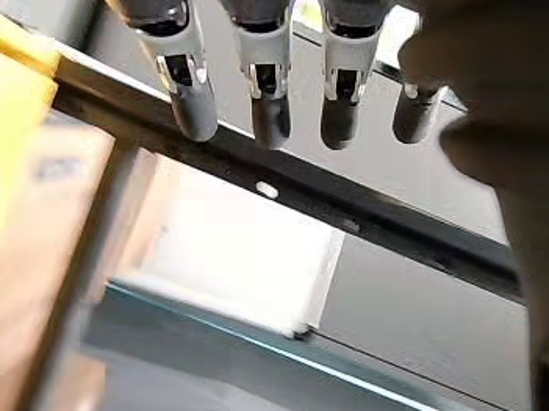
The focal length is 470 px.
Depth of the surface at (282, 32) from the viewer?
Looks like 13.7 cm.

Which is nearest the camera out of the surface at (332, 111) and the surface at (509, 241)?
It looks like the surface at (509, 241) is nearer.

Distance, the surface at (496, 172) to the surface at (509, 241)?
Around 1.6 cm.

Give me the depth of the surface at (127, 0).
9.9 cm, roughly.

